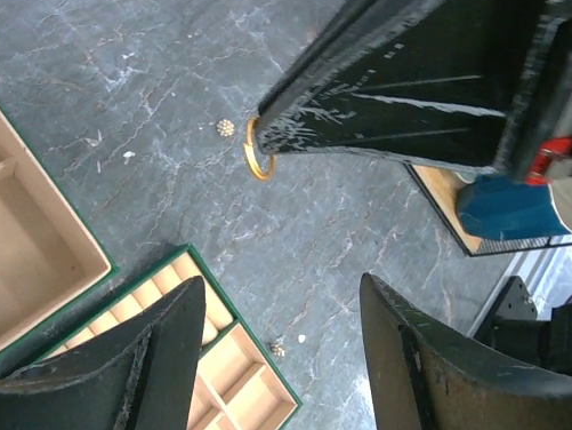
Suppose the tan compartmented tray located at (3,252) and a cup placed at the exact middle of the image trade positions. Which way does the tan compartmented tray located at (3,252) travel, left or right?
right

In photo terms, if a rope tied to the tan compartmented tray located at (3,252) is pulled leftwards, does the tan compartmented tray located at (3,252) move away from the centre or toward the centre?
away from the centre

